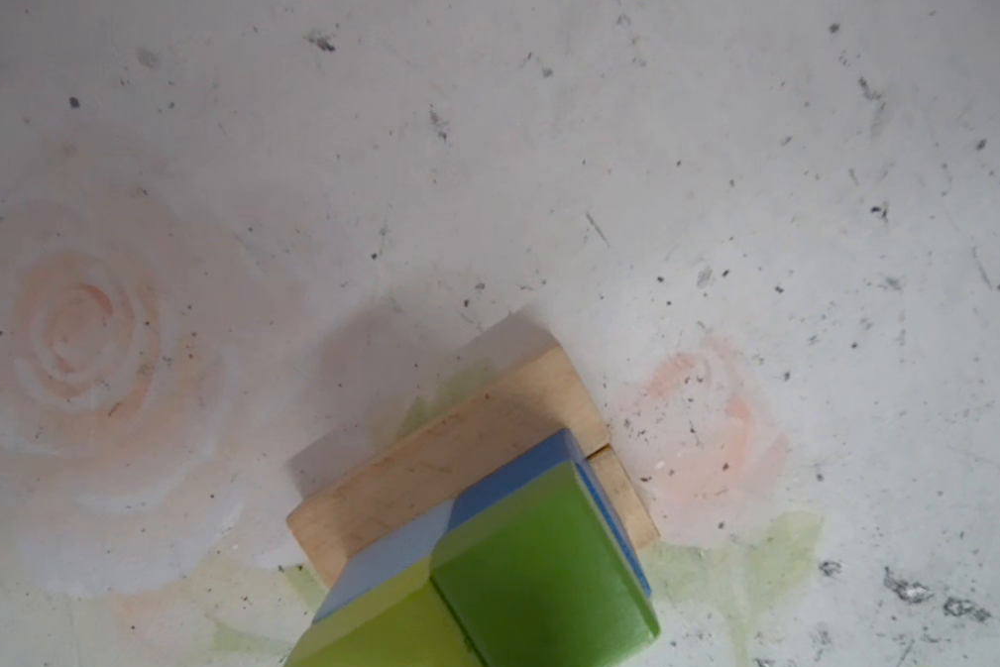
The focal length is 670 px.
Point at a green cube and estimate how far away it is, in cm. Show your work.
Position in the image: (531, 573)
Opposite edges: (466, 634), (619, 545)
Size in pixels = √((619 - 466)² + (634 - 545)²) = 177 px
Physical size ≈ 2.9 cm
Distance from the camera = focal length · physical size / size in pixels = 670 · 2.9 / 177 = 11.0 cm
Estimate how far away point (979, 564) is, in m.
0.175
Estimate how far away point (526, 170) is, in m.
0.157
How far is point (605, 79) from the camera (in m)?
0.154
